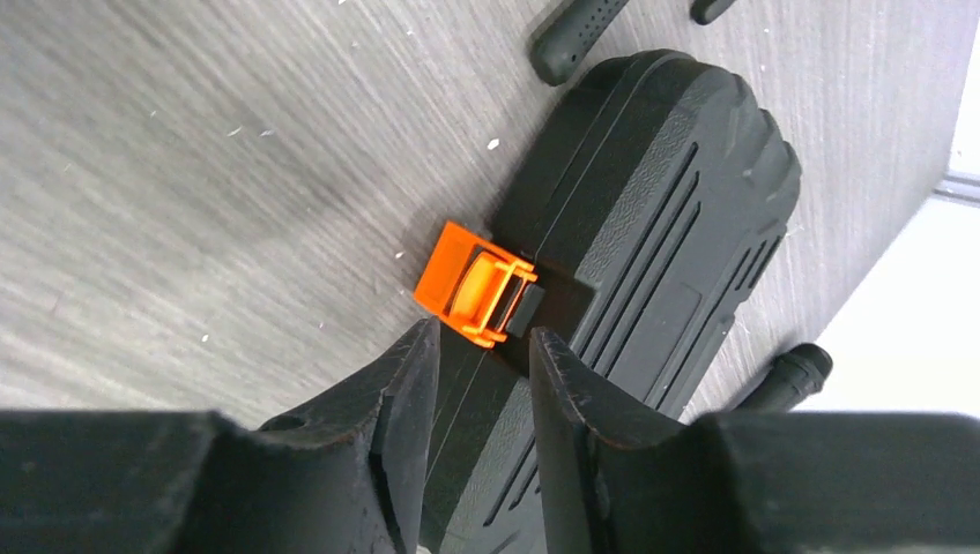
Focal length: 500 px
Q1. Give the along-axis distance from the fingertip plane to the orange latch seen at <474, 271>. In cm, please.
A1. 4.2 centimetres

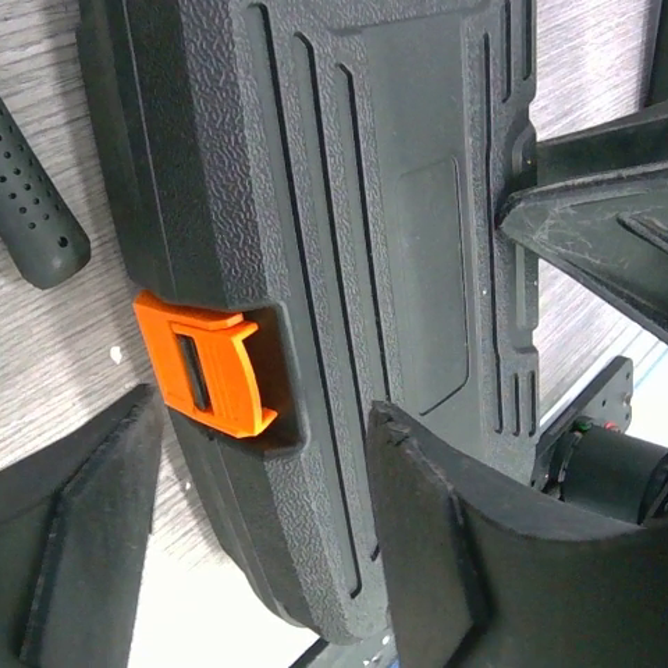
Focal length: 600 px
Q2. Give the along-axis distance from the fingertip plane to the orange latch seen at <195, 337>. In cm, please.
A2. 1.9 centimetres

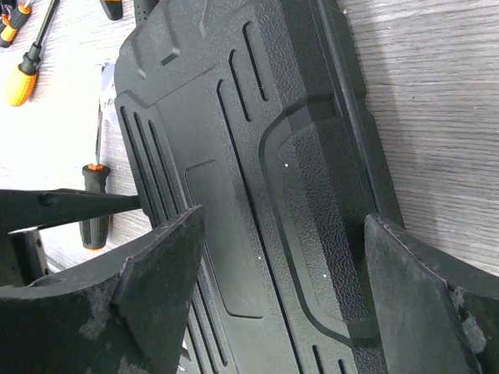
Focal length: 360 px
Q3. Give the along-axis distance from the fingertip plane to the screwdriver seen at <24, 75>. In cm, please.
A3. 27.5 centimetres

